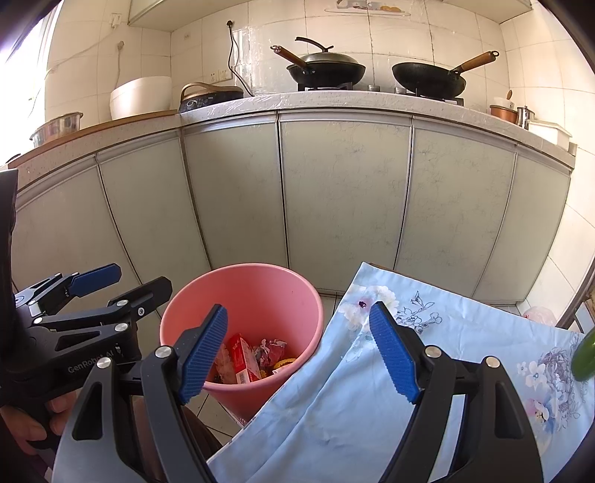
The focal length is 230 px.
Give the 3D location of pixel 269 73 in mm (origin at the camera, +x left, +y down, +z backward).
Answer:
(157, -960, -1009)

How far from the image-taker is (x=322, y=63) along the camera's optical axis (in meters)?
0.64

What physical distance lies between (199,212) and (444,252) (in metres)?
0.95

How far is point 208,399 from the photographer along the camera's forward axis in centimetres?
57.7

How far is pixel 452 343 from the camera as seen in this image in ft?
0.73

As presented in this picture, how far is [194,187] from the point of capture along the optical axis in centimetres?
81.3

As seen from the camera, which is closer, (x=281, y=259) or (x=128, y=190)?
(x=128, y=190)

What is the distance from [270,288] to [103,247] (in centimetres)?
49.6

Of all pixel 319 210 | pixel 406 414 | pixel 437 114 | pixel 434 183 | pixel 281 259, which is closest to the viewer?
pixel 406 414

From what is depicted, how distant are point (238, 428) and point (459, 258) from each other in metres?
0.93

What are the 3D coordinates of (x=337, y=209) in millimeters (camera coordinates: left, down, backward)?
(-127, -114, -727)

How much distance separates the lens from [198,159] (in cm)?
74.8

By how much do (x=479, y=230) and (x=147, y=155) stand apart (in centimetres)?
113.5

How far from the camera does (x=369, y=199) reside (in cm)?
67.9

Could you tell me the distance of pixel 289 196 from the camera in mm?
744

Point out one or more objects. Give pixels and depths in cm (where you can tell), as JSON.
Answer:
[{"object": "floral cloth", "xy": [465, 334], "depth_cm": 22.6}, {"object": "black cord", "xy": [230, 61]}]

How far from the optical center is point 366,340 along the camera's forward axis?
24.7cm

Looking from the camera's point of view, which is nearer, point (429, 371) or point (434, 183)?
point (429, 371)
